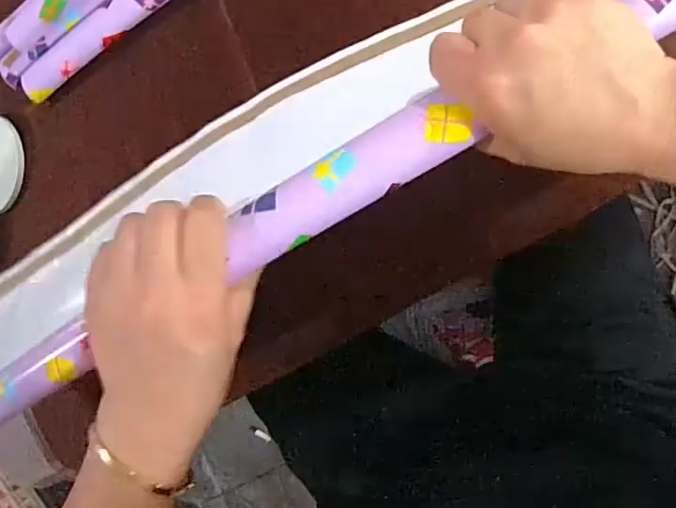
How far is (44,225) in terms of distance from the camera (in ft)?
1.405

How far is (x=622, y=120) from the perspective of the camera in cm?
20.8

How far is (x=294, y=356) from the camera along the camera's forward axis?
16.00 inches

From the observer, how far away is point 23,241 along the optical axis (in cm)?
43.4

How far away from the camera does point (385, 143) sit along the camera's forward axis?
0.832ft

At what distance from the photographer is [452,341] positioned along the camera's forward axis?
23.84 inches

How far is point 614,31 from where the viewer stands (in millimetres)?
209

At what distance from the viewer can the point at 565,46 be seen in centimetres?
20.5

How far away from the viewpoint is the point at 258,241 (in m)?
0.268
